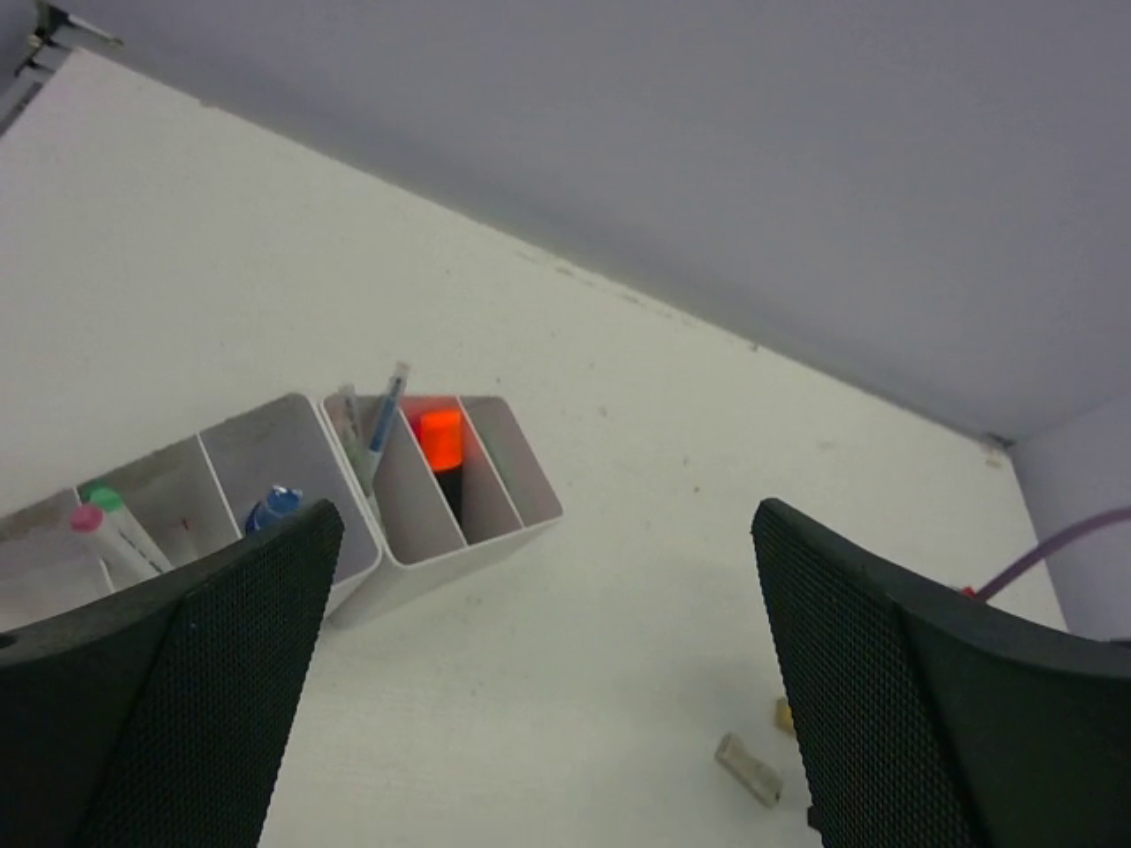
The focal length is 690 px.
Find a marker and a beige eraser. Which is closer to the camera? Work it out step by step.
Marker: at (99, 495), depth ≈ 30.1 cm
Beige eraser: at (751, 772), depth ≈ 49.4 cm
Comparison: 30.1 < 49.4
Answer: marker
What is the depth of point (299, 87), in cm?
57.2
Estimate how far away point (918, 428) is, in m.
0.841
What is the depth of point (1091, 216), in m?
0.636
